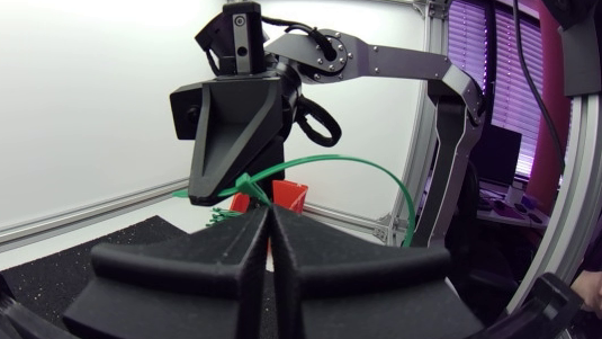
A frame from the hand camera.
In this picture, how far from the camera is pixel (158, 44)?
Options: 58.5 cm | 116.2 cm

58.5 cm

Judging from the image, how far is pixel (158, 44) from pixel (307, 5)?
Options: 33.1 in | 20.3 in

20.3 in

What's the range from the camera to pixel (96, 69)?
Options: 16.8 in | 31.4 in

16.8 in

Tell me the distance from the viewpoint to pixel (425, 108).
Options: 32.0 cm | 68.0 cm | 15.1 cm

68.0 cm

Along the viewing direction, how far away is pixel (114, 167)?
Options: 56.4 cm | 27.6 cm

56.4 cm

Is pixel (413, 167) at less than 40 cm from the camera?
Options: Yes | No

No

